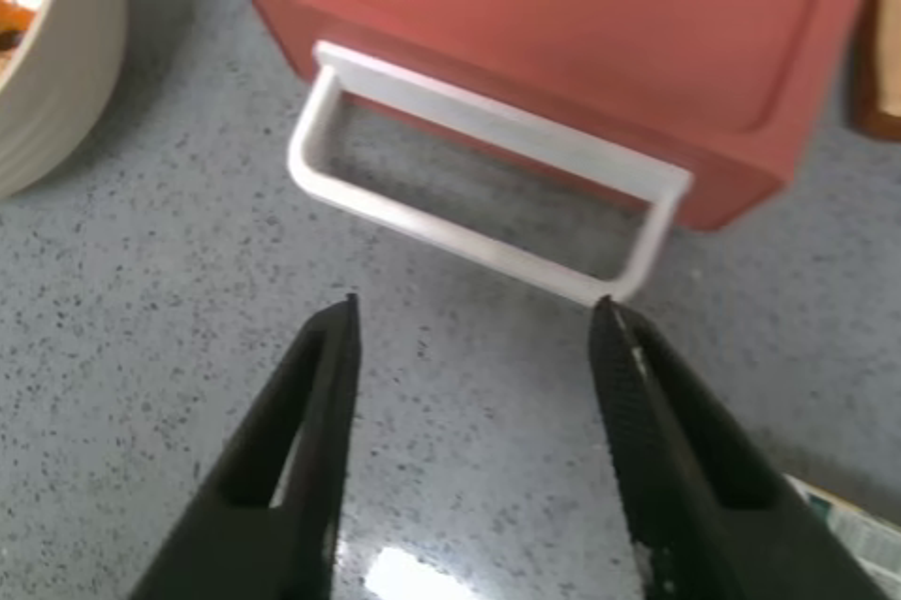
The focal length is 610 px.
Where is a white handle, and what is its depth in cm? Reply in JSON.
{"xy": [418, 94], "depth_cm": 23.9}
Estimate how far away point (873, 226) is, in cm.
27.2
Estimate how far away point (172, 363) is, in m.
0.296
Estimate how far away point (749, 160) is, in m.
0.200
